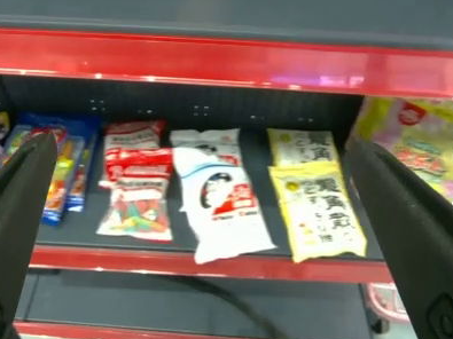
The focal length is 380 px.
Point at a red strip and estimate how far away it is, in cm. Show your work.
Pixel: (216, 61)
Endpoints: (175, 82), (177, 37)
Size in pixels = √((177 − 175)² + (82 − 37)²) = 45 px
Physical size ≈ 3.4 cm
Distance = focal length × physical size ÷ size in pixels = 380 × 3.4 ÷ 45 = 28.7 cm
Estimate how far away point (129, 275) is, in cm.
89.9
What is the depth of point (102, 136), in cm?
69.5
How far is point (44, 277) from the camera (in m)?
0.89
